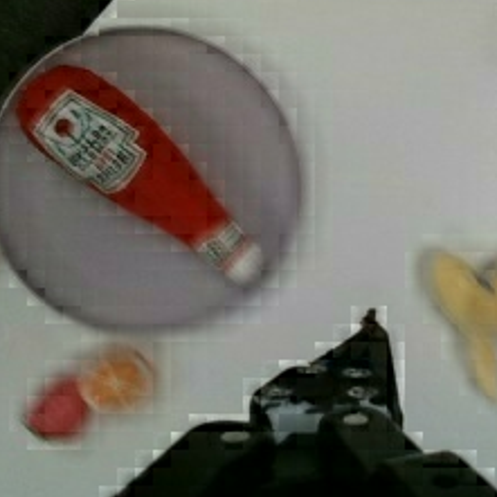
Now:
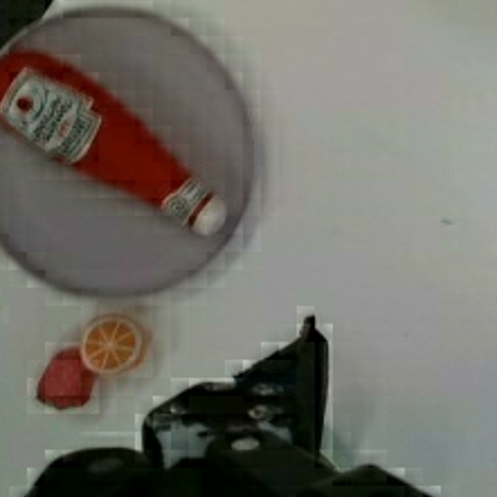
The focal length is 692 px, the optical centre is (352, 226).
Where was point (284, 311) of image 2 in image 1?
hidden
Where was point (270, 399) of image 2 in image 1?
on the gripper
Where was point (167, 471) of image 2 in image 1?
on the gripper
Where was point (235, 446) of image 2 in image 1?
on the gripper
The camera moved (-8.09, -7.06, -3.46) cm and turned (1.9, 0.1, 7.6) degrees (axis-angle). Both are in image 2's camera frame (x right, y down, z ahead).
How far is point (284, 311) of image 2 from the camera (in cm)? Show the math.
In image 1: hidden, so can't triangulate
Estimated depth: about 60.1 cm
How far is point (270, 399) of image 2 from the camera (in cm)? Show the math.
In image 1: it moves with the camera, so can't triangulate
Estimated depth: about 11.9 cm
